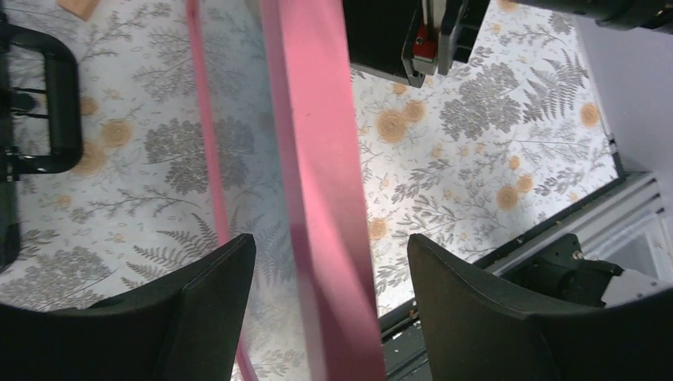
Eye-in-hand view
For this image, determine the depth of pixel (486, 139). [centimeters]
51.1 cm
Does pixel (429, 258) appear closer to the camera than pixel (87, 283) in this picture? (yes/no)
yes
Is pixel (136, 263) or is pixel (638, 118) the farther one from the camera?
pixel (638, 118)
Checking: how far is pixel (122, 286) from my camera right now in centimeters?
38.1 cm
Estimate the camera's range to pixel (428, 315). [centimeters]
11.8 cm
